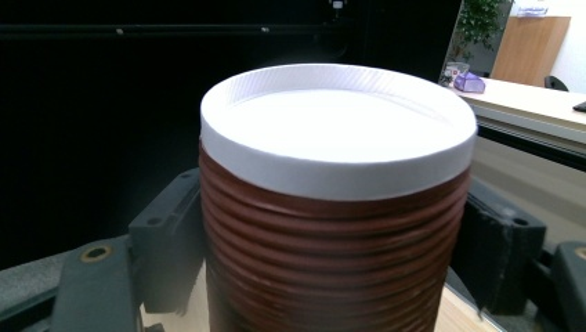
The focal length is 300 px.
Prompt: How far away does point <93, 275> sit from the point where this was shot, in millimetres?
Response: 57 millimetres.

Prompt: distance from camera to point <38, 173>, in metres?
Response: 1.052 metres.

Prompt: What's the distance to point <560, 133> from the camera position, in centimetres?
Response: 107.2 centimetres.

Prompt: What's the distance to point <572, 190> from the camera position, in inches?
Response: 43.8 inches.

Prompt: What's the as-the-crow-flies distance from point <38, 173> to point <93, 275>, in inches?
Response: 51.8 inches.

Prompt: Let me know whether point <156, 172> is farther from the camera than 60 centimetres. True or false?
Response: True.

